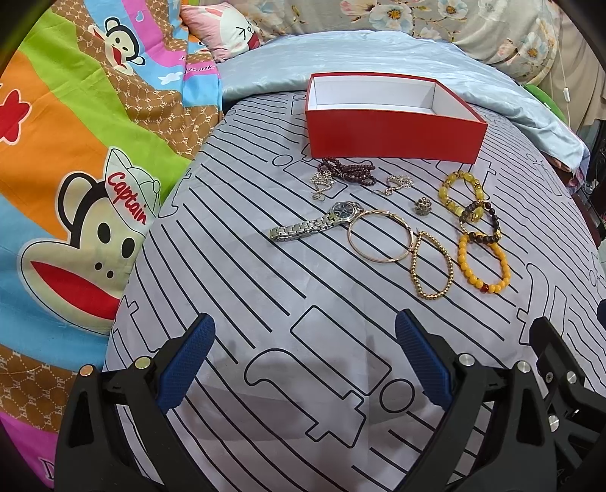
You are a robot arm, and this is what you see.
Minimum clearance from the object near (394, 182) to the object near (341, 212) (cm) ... 3.1
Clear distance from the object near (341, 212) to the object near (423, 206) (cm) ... 5.4
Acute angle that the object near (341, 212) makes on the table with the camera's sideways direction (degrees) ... 17
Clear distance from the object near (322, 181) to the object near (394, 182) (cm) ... 4.5
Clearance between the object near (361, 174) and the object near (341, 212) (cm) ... 3.5
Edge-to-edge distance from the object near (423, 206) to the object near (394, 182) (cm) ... 2.9
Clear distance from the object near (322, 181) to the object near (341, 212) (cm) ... 2.1
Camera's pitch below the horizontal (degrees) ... 56
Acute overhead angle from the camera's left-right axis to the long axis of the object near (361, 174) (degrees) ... 27
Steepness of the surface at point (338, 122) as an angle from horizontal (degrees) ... 90
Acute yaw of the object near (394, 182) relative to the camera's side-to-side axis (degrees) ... 24
